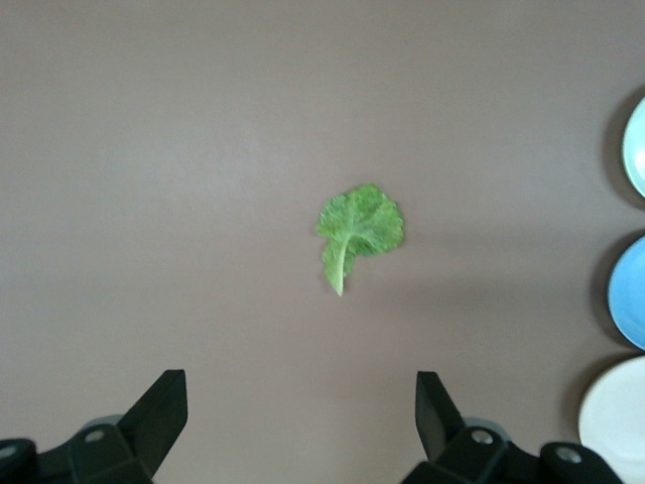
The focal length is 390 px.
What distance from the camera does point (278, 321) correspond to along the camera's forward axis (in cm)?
64.0

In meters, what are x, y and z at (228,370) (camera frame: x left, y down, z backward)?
(0.164, 0.209, -0.655)

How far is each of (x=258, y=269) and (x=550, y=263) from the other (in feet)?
1.512

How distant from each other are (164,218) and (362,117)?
1.153 ft

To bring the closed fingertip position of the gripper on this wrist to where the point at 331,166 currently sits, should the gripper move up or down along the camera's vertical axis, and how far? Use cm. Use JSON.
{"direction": "up", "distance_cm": 18.5}

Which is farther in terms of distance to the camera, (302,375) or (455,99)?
(302,375)

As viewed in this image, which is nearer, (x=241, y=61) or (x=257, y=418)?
(x=241, y=61)

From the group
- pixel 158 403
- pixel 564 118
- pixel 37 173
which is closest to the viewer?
pixel 158 403

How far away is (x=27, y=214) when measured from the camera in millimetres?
640

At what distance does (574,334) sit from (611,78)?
39.1 cm

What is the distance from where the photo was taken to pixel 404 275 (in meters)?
0.620

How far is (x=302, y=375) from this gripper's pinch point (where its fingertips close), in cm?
50.9

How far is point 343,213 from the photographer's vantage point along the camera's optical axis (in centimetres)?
60.5

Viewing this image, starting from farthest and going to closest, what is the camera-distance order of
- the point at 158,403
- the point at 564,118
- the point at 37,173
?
the point at 37,173 → the point at 564,118 → the point at 158,403

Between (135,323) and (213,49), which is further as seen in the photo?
(135,323)

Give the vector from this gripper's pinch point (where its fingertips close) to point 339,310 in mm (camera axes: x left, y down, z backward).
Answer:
(-32, 41, -469)

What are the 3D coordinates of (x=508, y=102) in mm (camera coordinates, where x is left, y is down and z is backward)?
(-274, -216, -581)

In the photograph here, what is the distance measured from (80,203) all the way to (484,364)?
27.92 inches

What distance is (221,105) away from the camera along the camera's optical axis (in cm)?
60.3

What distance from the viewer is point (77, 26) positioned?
0.600 m

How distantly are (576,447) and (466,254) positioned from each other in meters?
0.539

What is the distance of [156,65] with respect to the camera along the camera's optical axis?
1.970ft

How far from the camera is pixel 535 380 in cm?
63.0

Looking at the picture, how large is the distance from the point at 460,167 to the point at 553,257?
0.669ft

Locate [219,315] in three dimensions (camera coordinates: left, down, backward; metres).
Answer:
(0.176, 0.113, -0.644)

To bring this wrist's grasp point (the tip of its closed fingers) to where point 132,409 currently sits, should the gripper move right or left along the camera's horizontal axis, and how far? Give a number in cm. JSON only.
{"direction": "left", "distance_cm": 4.9}

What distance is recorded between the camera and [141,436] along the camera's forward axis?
0.380 feet
